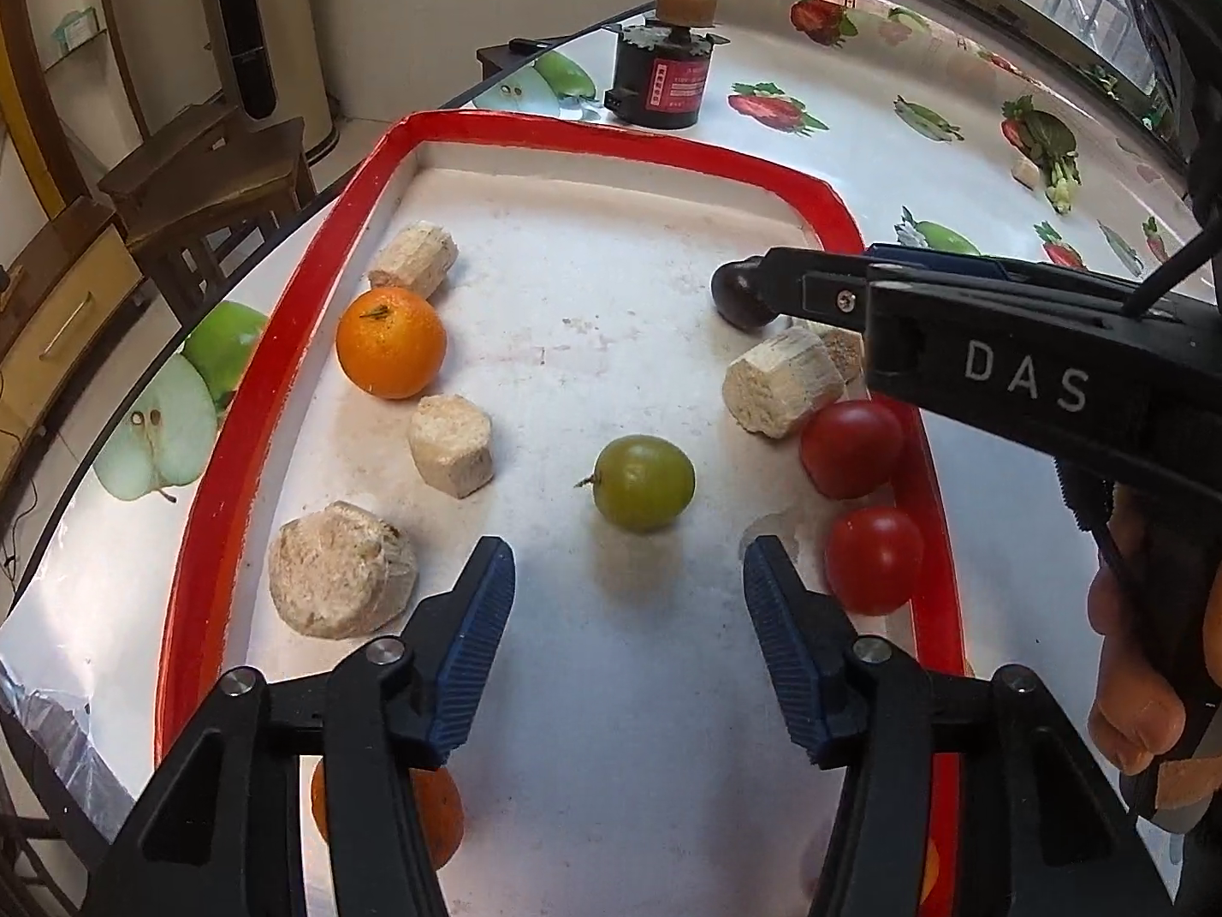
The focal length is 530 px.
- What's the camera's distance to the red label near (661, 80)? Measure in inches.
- 10.3 in
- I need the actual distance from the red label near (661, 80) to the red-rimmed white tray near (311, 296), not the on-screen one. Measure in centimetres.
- 22.6 cm
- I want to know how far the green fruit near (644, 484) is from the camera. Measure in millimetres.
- 136 mm
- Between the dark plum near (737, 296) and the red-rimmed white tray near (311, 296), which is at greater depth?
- The dark plum
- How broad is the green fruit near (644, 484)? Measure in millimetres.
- 27 mm
